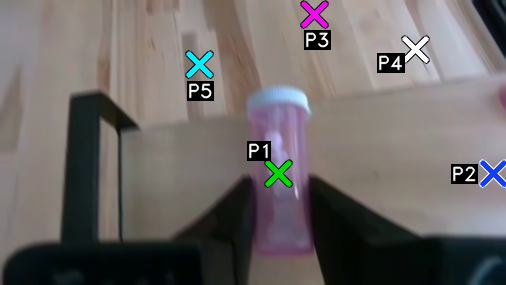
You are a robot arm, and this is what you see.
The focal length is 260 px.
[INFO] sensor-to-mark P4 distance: 32.8cm
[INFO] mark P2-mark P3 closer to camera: Mark P2
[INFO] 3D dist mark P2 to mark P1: 10.8cm
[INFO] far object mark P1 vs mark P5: Mark P5
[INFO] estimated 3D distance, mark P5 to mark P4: 27.6cm
